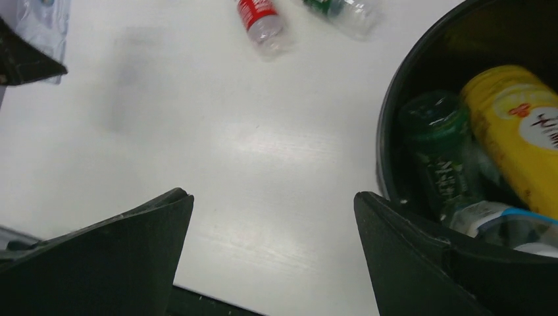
If the wrist camera were remounted upside down, on which side of the gripper would the yellow bottle seen at (512, 102) show up in its photos, left or right?
(A) right
(B) left
B
Which direction, left or right, in the camera's frame, would you tell someone to slide the gripper so it sits level with the yellow bottle seen at (512, 102) side to side?
(A) left
(B) right
B
